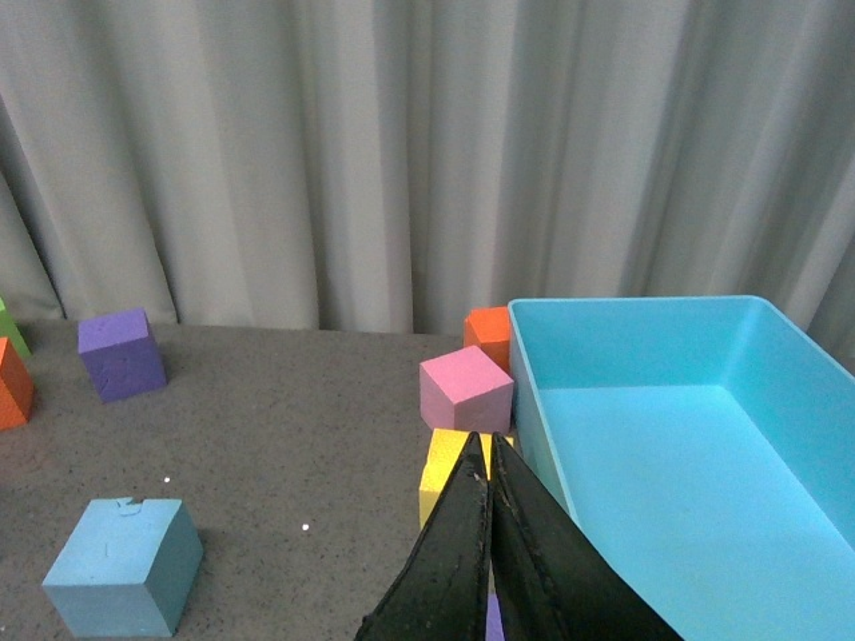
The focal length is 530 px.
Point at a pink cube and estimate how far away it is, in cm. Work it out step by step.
Position in the image: (468, 393)
Edges: (420, 385), (512, 391)
Size in pixels = √((512 - 420)² + (391 - 385)²) = 92 px
Real size ≈ 7.9 cm
Depth = focal length · real size / size in pixels = 530 · 7.9 / 92 = 45.5 cm
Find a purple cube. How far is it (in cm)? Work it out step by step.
Position in the image: (116, 347)
Edges: (108, 315), (131, 396)
Size in pixels = √((131 - 108)² + (396 - 315)²) = 84 px
Real size ≈ 8.4 cm
Depth = focal length · real size / size in pixels = 530 · 8.4 / 84 = 53.0 cm
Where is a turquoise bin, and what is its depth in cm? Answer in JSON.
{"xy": [687, 423], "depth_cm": 48.8}
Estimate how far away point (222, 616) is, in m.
0.339
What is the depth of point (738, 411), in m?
0.503
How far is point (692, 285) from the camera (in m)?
0.612
